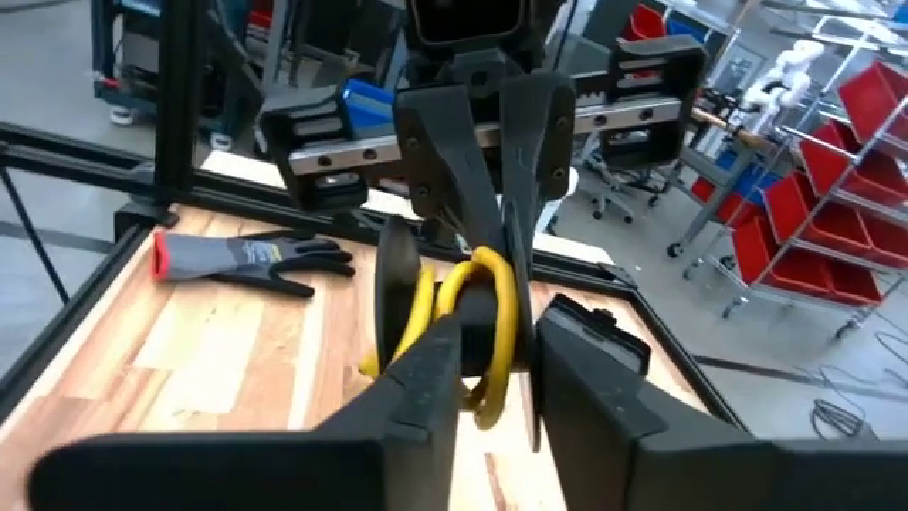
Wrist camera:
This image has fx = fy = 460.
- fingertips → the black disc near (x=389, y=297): 2.9 cm.
